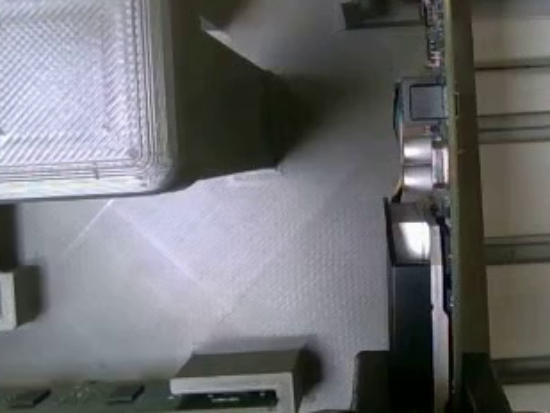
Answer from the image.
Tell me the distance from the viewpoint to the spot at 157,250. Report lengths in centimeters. 22.9 centimeters
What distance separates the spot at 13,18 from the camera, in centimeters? 8.5 centimeters
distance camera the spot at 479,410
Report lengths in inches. 5.1 inches
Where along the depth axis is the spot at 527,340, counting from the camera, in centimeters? 22.0 centimeters
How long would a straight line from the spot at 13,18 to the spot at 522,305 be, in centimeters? 18.1 centimeters
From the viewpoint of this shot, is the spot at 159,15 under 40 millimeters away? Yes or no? no
